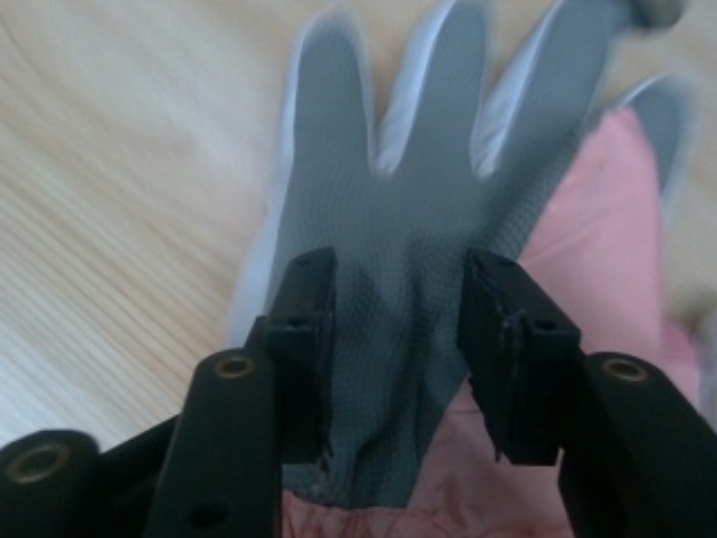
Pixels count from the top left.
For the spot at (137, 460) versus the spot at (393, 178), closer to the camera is the spot at (137, 460).
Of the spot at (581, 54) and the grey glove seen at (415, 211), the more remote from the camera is the spot at (581, 54).
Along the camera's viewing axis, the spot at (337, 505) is 8cm out.
